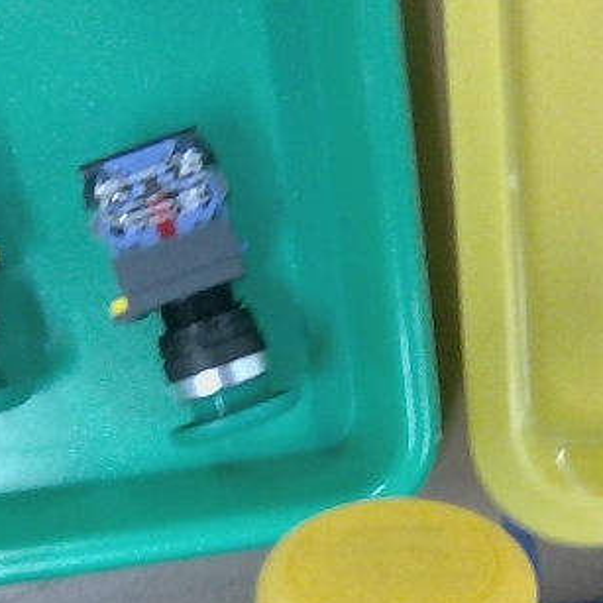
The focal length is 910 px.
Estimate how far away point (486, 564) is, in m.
0.138
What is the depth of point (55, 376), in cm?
26.7
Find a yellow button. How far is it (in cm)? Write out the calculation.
Position in the image: (395, 596)
Opposite edges: (258, 597), (537, 597)
Span in pixels = 537 - 258 = 279 px
True span: about 4.1 cm
Distance = focal length * true span / span in pixels = 910 * 4.1 / 279 = 13.4 cm
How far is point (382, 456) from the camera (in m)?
0.261
